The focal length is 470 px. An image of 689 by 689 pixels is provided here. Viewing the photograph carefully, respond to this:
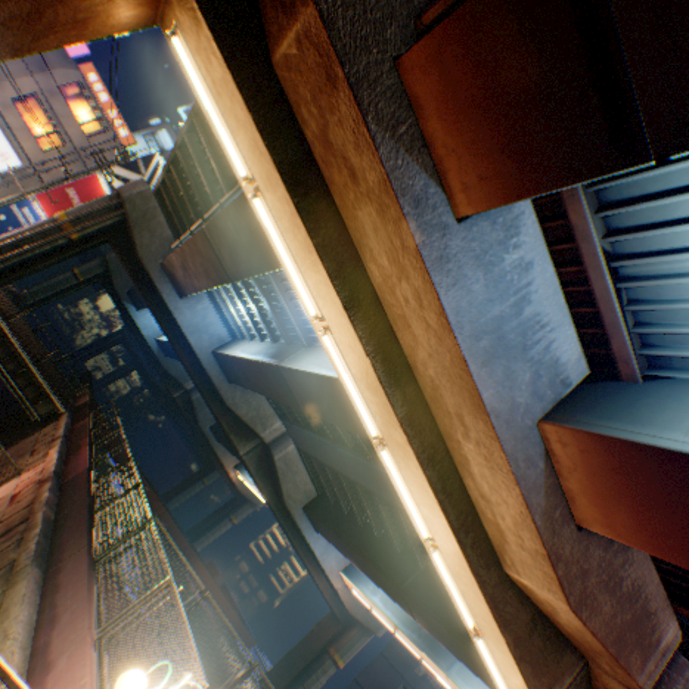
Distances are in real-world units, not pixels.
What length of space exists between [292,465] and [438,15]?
26.5m

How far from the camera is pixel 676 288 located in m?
6.11

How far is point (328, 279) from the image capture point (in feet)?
23.2

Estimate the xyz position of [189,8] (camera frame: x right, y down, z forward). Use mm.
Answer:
(-2034, -4432, 6194)

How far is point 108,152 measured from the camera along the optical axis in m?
34.5

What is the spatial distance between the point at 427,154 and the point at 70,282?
49092 millimetres

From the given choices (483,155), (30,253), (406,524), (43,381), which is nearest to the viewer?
(483,155)

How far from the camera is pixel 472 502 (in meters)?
8.51

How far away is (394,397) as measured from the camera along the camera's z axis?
7.64 meters

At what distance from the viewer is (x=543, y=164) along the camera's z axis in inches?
194

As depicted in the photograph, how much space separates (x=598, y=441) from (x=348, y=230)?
4.63 m

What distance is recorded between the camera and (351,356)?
7.86 meters

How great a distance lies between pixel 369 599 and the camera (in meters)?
27.9

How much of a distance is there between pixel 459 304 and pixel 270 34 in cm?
442

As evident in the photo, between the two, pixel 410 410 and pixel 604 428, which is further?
pixel 410 410

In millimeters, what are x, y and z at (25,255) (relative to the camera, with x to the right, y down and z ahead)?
(-15243, -4251, 22935)

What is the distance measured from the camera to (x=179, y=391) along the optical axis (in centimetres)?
5231

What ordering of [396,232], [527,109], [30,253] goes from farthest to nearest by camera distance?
[30,253] → [396,232] → [527,109]

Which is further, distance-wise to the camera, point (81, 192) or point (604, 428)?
point (81, 192)

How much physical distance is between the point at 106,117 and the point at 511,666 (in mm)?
39528

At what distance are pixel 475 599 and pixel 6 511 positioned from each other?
43.1 feet

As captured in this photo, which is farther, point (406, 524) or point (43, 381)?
point (43, 381)

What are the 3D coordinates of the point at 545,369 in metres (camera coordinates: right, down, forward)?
(3.10, 0.38, 7.20)
